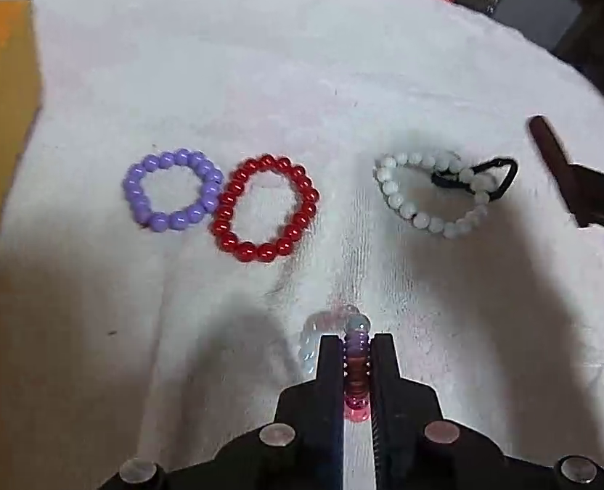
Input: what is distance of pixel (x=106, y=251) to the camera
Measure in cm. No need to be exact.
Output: 19 cm
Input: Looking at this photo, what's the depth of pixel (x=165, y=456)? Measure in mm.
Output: 148 mm
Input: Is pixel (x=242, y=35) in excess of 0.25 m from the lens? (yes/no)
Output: Yes
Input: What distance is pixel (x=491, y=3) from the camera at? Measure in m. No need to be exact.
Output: 0.89 m
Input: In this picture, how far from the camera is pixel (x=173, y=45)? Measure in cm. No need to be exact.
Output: 30 cm
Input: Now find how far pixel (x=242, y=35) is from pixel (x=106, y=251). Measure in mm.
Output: 228 mm
